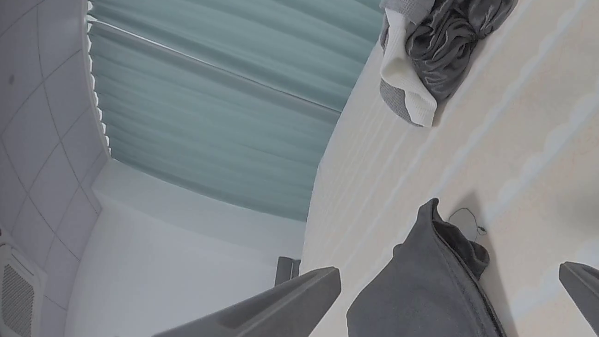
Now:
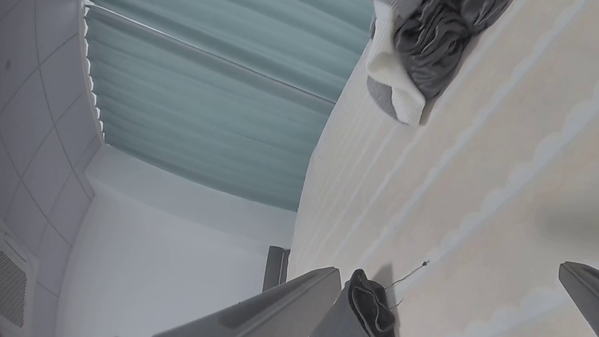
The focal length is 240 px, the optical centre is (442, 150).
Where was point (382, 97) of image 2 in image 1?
[395, 101]
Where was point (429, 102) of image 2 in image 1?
[440, 104]
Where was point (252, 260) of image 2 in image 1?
[260, 270]
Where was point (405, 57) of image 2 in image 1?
[417, 62]
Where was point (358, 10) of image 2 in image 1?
[359, 19]
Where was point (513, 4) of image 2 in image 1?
[517, 8]
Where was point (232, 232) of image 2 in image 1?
[241, 242]
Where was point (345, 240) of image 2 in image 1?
[360, 242]
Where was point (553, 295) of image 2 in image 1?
hidden
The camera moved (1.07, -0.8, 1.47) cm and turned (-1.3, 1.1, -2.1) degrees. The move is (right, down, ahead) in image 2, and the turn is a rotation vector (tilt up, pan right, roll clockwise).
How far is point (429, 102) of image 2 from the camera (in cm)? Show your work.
Same point in image 1: (440, 104)
Lens distortion: small
With the camera's turn undone = (440, 104) rotated by (1.3, -1.1, 2.1) degrees = (437, 98)
Shift in x = 437 − 429 = 8 px, too small to triangulate
Depth by eye ≈ 31.5 cm
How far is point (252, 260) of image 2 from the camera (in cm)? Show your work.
Same point in image 1: (260, 270)
Lens distortion: too large to triangulate
Depth by eye ≈ 216.7 cm
